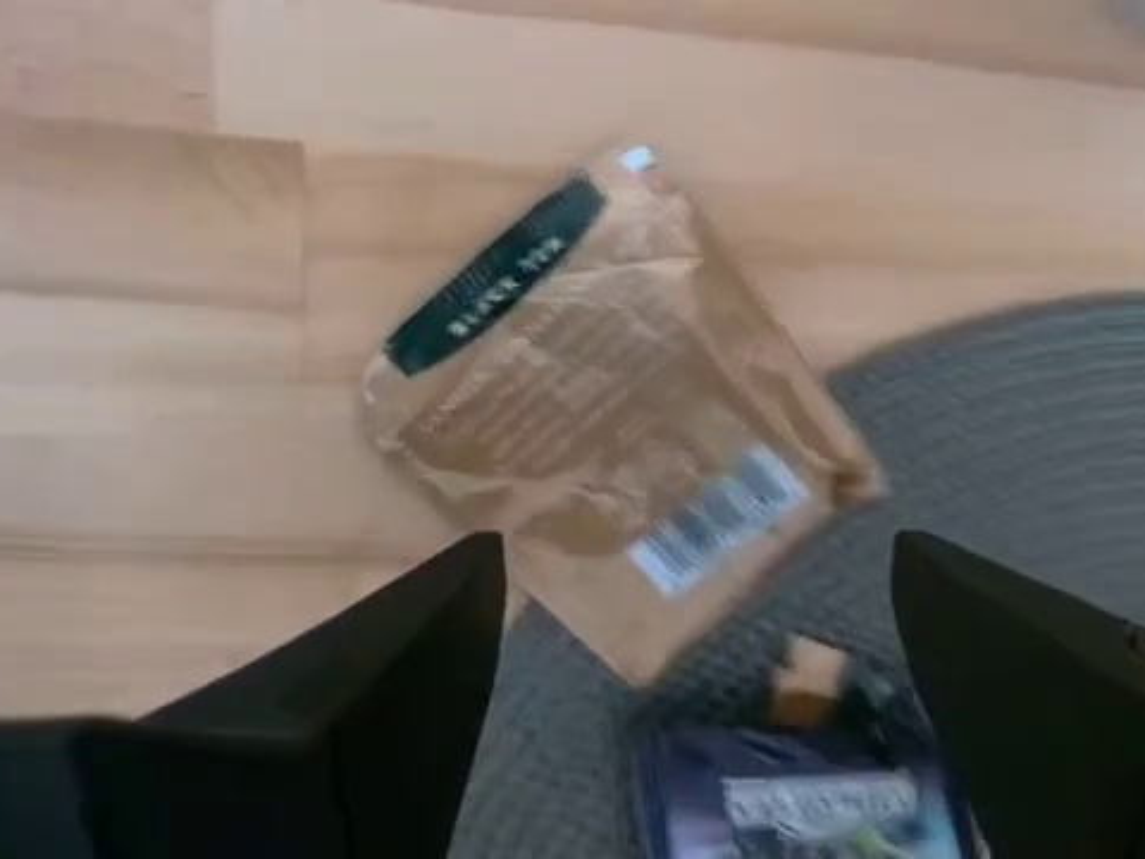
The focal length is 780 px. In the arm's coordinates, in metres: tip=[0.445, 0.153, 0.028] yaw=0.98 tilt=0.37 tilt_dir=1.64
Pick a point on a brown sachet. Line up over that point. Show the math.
Brown sachet: pixel (604, 409)
Spot straight below the gripper: (651, 530)
Error right in the picture ≈ -0.008 m
Error up in the picture ≈ 0.021 m
Picture right, in the arm's axes = (cos(yaw), sin(yaw)) = (cos(0.98), sin(0.98)) = (0.557, 0.830)
Picture up, in the arm's axes = (-sin(yaw), cos(yaw)) = (-0.830, 0.557)
Move = error right × picture right + error up × picture up = -0.008 × (0.557, 0.830) + 0.021 × (-0.830, 0.557) = (-0.022, 0.005) m
New position = tip + move = (0.445, 0.153) + (-0.022, 0.005) = (0.423, 0.158) m
Length of the move = √((-0.022)² + 0.005²) = 0.023 m
Lined up before the move (within 0.02 m)? 0.023 ≥ 0.02, so no
